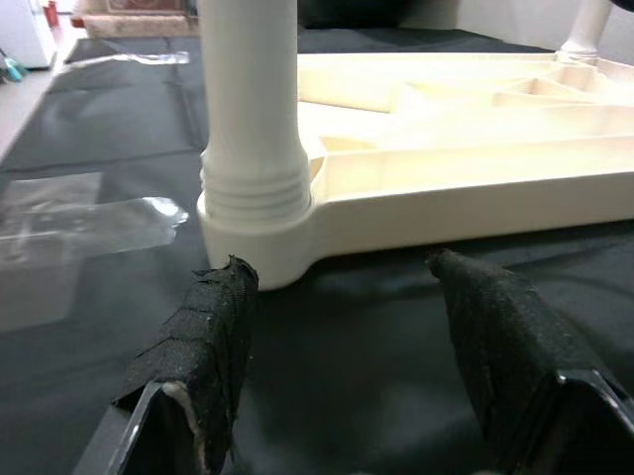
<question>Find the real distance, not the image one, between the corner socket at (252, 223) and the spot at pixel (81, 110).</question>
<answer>It comes to 0.337 m.</answer>
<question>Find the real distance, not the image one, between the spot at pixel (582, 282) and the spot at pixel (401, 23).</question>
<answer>It comes to 0.898 m.</answer>
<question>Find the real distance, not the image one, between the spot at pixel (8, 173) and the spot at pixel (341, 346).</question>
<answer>It comes to 0.275 m.</answer>
